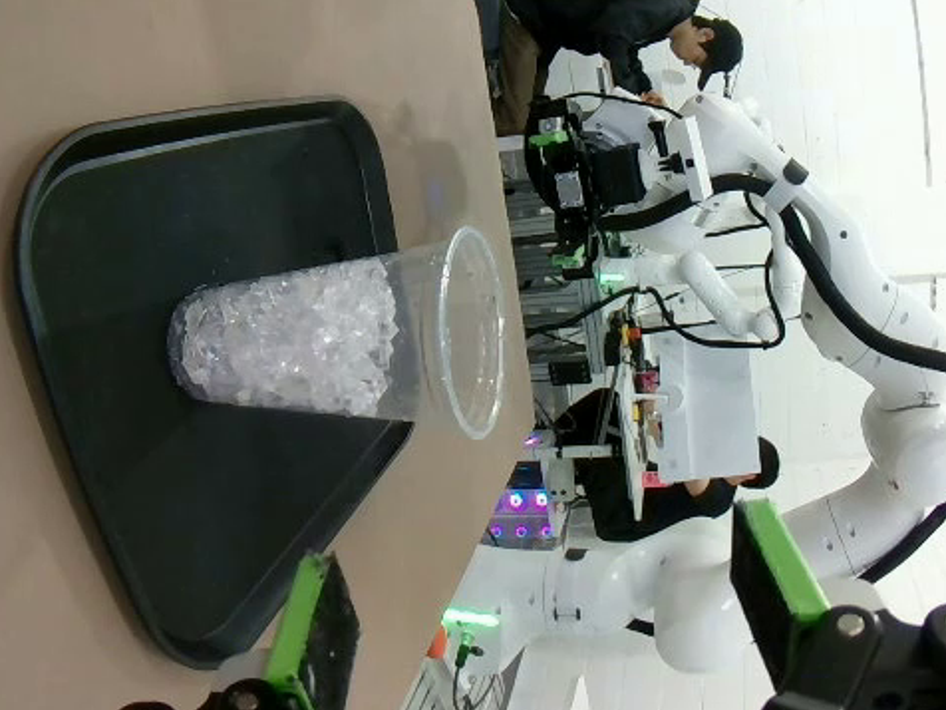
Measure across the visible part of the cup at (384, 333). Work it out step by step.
Actual size ≈ 16.6 cm
Opposite edges: (169, 333), (503, 333)
Apparent size = 503 - 169 = 334 px
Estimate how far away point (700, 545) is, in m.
0.872
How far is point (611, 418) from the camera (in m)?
2.890
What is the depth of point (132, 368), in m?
0.299
